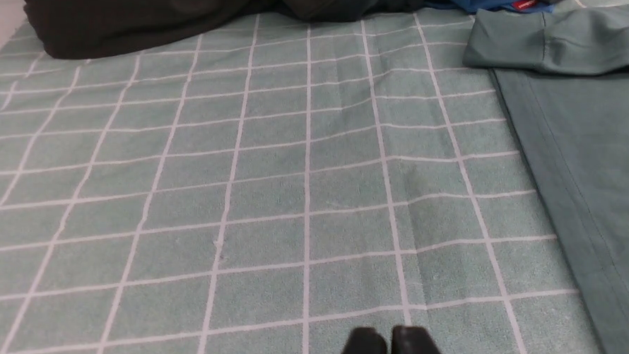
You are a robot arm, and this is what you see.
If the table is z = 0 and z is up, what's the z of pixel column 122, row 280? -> Its height is 0.0 centimetres.
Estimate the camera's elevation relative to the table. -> The camera is at 22.8 centimetres.
